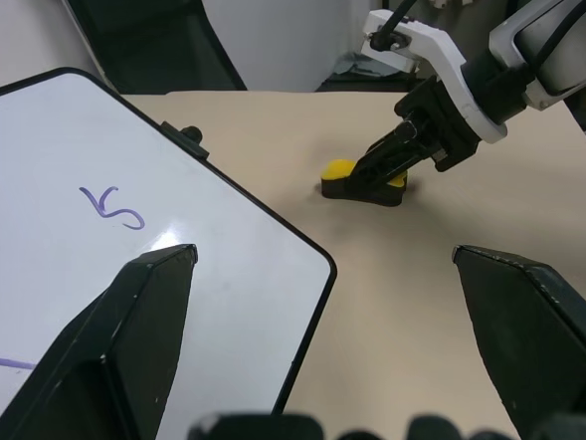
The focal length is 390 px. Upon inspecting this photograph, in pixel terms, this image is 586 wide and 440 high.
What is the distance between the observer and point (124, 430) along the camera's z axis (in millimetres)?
64

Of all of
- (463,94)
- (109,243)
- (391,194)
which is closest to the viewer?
(109,243)

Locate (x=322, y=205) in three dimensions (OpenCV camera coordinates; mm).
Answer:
(31, -14, 405)

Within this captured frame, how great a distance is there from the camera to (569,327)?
62mm

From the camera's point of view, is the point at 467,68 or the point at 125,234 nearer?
the point at 125,234

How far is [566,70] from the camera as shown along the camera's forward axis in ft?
0.773

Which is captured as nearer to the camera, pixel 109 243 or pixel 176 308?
pixel 176 308

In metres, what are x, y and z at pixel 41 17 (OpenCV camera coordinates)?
(-0.519, -0.418, 0.806)

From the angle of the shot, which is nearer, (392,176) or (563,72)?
(563,72)

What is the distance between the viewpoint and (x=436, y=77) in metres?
0.277

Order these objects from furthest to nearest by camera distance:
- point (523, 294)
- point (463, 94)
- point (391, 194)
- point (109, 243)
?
point (391, 194)
point (463, 94)
point (109, 243)
point (523, 294)

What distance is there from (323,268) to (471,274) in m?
0.140

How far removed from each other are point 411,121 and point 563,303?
0.248m

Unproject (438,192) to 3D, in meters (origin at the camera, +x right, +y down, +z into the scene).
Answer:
(0.146, -0.027, 0.393)

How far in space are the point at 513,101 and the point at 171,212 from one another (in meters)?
0.228

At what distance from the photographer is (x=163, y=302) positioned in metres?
0.079

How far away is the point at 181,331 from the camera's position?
9.2cm

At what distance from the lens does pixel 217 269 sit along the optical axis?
19.8 centimetres

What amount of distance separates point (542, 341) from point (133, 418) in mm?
71

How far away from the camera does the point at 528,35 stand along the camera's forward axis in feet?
0.788

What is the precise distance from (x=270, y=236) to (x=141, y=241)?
0.072 m

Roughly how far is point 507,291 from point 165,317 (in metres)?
0.070

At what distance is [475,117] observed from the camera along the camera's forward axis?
264mm
